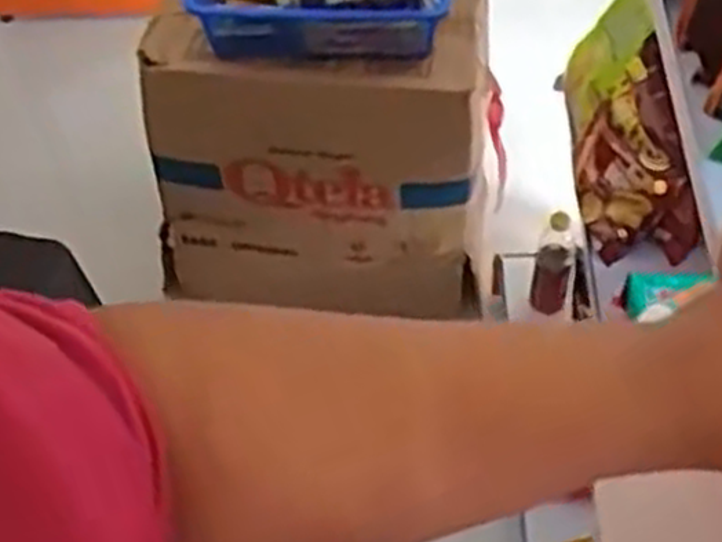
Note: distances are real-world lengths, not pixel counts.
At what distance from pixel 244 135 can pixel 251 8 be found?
0.609 feet

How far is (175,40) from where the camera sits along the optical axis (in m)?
1.457

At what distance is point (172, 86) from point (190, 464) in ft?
3.739

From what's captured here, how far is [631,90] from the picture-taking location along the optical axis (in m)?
1.098

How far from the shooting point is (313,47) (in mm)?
1371

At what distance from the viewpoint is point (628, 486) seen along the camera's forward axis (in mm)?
513

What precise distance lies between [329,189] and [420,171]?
0.441 feet

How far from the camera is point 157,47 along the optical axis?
1476 millimetres

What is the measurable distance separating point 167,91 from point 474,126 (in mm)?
421

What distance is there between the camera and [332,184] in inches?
58.44

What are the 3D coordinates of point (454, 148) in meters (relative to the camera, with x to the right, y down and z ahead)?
(0.128, -0.167, 1.409)

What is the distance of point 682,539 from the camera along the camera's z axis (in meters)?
0.508

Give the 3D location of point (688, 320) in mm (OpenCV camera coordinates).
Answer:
(125, 19, 391)

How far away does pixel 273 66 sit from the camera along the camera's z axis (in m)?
1.393

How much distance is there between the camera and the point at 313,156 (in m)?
1.464

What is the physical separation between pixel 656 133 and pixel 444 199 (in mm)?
471

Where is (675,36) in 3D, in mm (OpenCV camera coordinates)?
(243, -180, 784)
